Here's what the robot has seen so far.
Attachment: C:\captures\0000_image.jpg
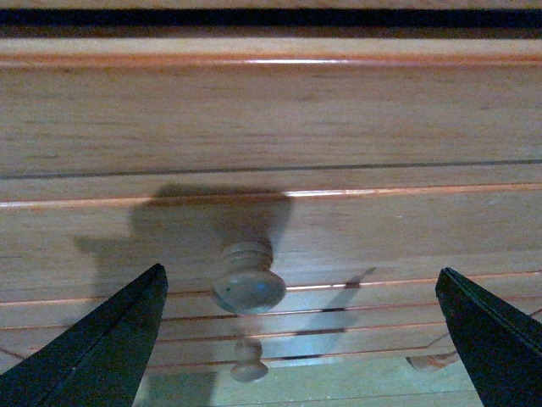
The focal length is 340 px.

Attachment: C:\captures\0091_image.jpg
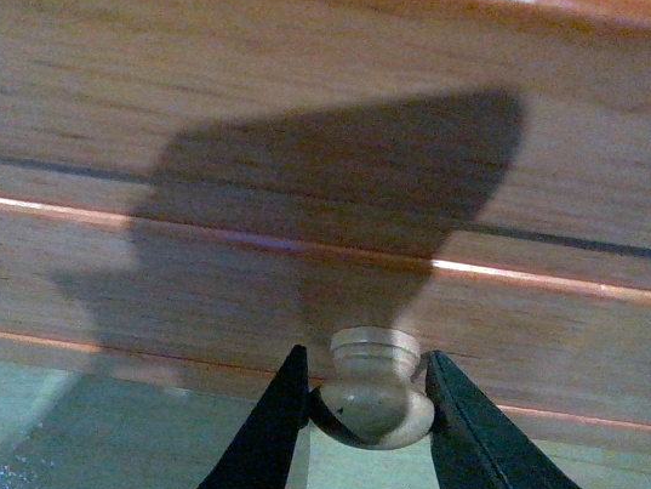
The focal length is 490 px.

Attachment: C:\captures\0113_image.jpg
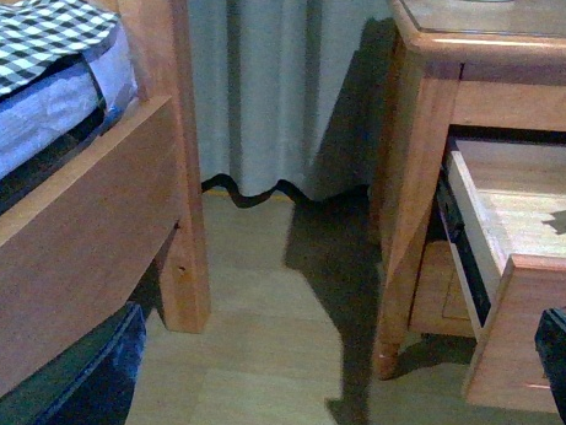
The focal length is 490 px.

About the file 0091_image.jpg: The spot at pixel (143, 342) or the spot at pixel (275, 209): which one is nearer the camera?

the spot at pixel (275, 209)

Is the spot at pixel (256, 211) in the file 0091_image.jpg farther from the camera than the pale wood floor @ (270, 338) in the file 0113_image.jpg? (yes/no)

no

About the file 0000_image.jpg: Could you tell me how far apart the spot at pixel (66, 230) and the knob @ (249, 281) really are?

5.3 centimetres

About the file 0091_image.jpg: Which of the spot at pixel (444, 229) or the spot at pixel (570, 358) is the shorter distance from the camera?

the spot at pixel (444, 229)

